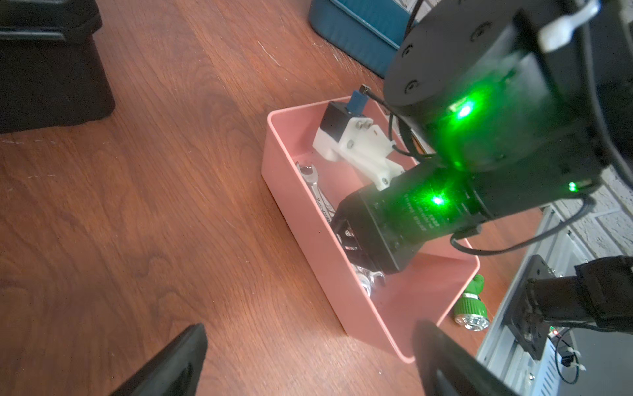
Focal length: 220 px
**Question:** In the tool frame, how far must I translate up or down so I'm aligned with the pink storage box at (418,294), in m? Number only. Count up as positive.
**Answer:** -0.114

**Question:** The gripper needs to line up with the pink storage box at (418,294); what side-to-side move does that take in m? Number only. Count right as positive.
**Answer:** 0.120

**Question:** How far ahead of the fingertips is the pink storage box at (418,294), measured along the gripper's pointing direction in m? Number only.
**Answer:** 0.116

